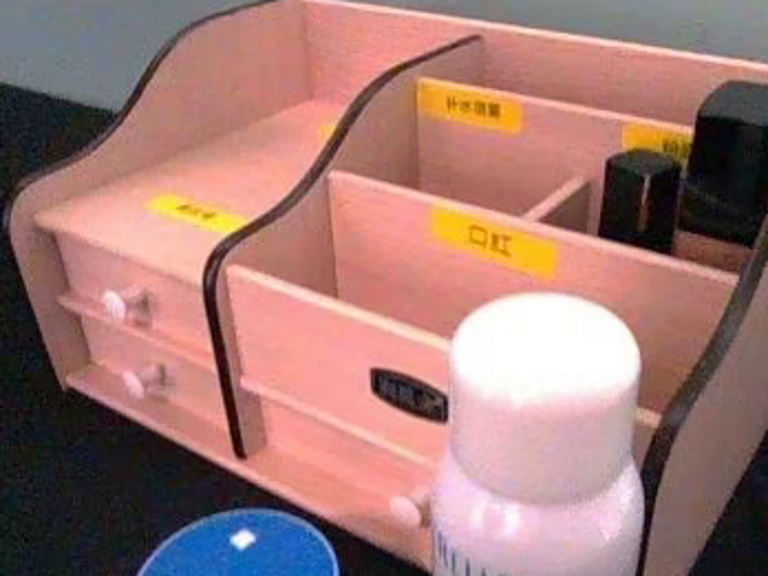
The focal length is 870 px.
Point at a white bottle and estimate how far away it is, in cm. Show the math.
Position in the image: (539, 504)
Opposite edges: (436, 538), (639, 544)
Apparent size = sqrt((639 - 436)^2 + (544 - 538)^2) = 203 px
Physical size ≈ 4.0 cm
Depth = focal length * physical size / apparent size = 870 * 4.0 / 203 = 17.1 cm
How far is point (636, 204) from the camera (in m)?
0.287
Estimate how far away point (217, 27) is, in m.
0.402
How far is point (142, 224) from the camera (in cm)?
34.3
